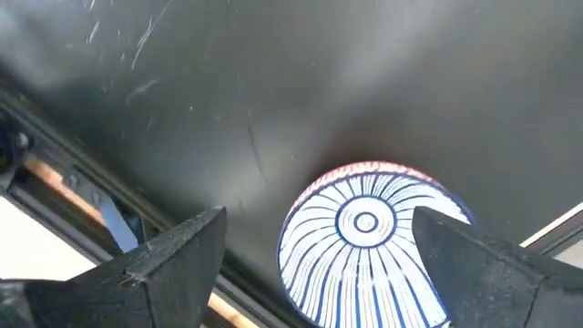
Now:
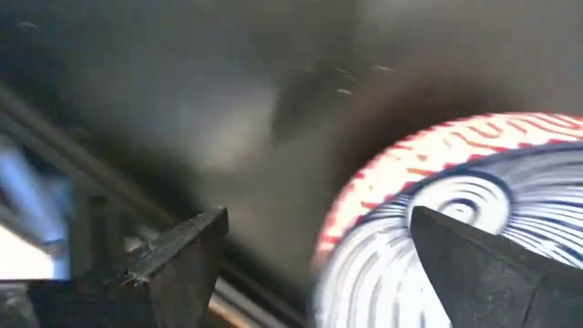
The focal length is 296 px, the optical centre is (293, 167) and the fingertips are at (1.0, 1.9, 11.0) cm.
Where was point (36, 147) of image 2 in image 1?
[121, 199]
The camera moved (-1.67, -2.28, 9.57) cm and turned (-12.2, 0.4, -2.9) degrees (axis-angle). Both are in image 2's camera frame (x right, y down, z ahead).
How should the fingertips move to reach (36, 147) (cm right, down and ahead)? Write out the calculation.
In image 1: (121, 199)
Lens distortion: small
Without the rotation = (121, 199) rotated by (12.2, -0.4, 2.9) degrees = (118, 127)
Shift in x = 118 - 36 = 82 px
Pixels from centre = 118 - 293 = -175 px
Depth = (focal length * move right - pixels from centre * move ahead) / shift = (296 * (-1.67) - (-175) * 9.57) / 82 = (-494.32 - (-1674.75)) / 82 = 1180.43 / 82 = 14.4 cm
Right of the camera ~ -12.7 cm
Down from the camera ~ -1.0 cm
From the fingertips = (right, down, depth) - fingertips = (-12.7, -1.0, 14.4) - (1.0, 1.9, 11.0) = (-13.7, -2.9, 3.4) cm
If I closed now, would that point be between the fingertips? no
